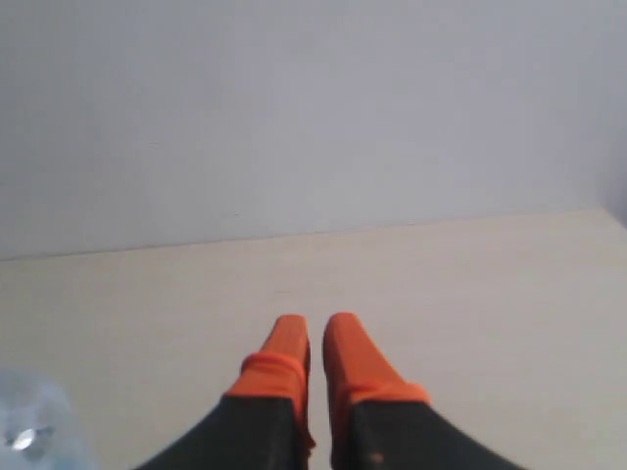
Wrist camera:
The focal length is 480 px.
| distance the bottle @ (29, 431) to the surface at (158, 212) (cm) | 47.8 |
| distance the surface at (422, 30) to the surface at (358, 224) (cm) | 28.4 |
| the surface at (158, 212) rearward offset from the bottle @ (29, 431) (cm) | 45.7 |
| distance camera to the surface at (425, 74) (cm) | 61.4 |
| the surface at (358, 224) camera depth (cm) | 73.0 |
